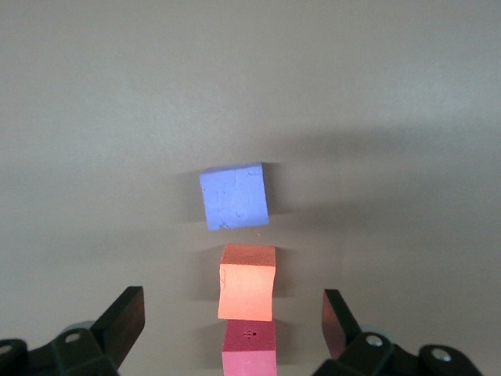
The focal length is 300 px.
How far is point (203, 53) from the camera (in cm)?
33.1
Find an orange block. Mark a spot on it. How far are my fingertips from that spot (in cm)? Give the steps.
Where the fingertips would meet: at (233, 306), depth ≈ 16.4 cm
Orange block: at (246, 282), depth ≈ 31.7 cm
Ahead = object depth - fingertip depth = 31.7 - 16.4 = 15.3 cm
Right of the fingertips ≈ 0.4 cm
Down from the fingertips ≈ 3.3 cm
Straight-line distance = sqrt(ahead^2 + right^2 + down^2) = sqrt(15.3^2 + 0.4^2 + 3.3^2) = 15.7 cm
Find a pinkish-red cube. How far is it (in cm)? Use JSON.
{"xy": [248, 348], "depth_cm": 33.8}
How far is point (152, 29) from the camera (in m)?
0.327
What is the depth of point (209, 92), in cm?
33.8
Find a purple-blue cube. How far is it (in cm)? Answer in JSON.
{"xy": [233, 195], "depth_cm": 30.0}
